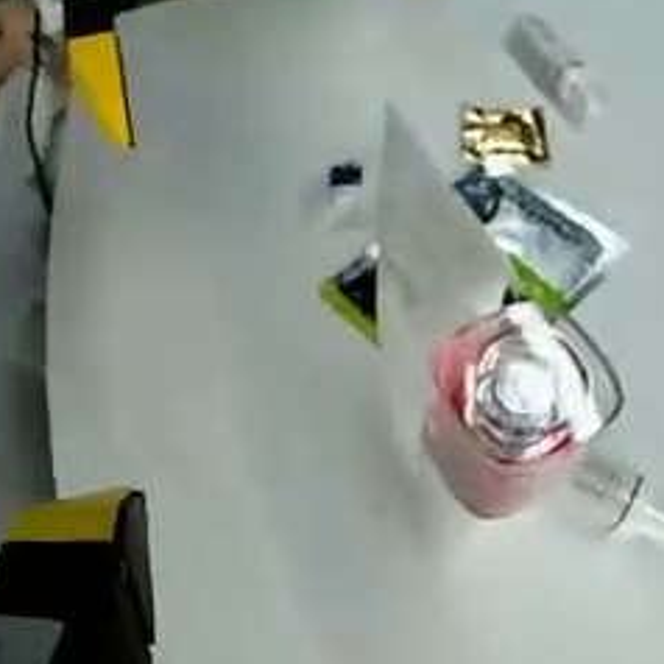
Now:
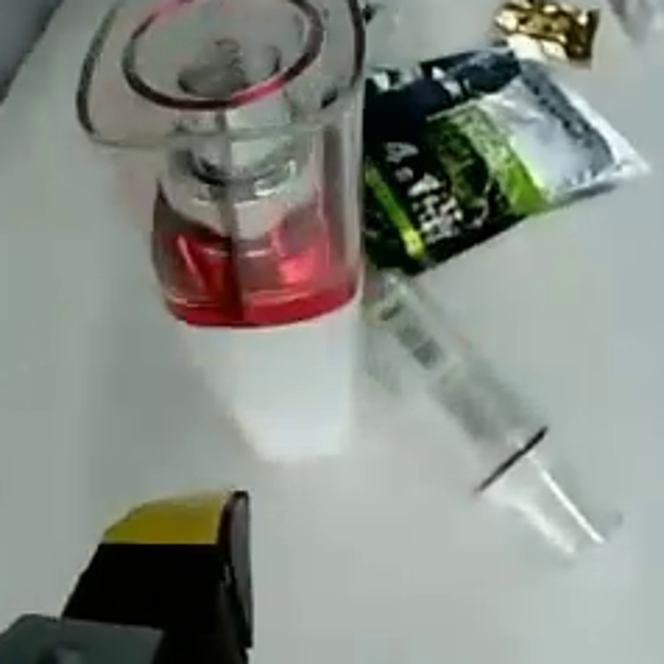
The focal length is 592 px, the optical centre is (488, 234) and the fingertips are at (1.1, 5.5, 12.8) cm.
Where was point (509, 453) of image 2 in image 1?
[624, 502]
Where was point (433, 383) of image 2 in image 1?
[568, 475]
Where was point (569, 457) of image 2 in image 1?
out of view
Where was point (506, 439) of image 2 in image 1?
[619, 495]
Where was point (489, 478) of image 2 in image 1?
[617, 521]
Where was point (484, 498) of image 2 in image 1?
[613, 536]
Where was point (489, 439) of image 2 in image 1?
[609, 498]
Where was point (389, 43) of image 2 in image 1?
[384, 196]
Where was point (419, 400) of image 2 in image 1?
[561, 488]
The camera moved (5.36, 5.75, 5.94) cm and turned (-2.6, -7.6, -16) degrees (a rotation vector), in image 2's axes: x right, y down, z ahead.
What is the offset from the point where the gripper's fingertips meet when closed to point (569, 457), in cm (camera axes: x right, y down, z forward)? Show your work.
Match in image 1: out of view, so can't triangulate
Depth: about 21.1 cm
Right of the camera: about 3.1 cm
Down from the camera: about 8.4 cm
From the fingertips = (right, down, depth) - fingertips = (3.1, 8.4, 21.1) - (1.1, 5.5, 12.8) = (2.0, 2.9, 8.3) cm
If I closed now, would that point be between the fingertips? no
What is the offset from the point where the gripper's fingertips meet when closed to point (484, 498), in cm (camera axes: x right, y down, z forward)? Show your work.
Match in image 1: (613, 536)
Lens distortion: significant, but it mostly cancels in the depth
With the camera's turn undone = (613, 536) rotated by (2.6, 7.6, 16) degrees = (606, 544)
Parallax in x = 606 - 484 = 122 px
Pixels from centre = 606 - 488 = 118 px
Depth = (focal length * move right - pixels from centre * move ahead) / parallax = (592 * 5.36 - 118 * 5.94) / 122 = (3173.12 - 700.92) / 122 = 2472.2 / 122 = 20.3 cm
Right of the camera: about -0.1 cm
Down from the camera: about 9.7 cm
From the fingertips = (right, down, depth) - fingertips = (-0.1, 9.7, 20.3) - (1.1, 5.5, 12.8) = (-1.2, 4.2, 7.5) cm
If I closed now, would that point be between the fingertips? no
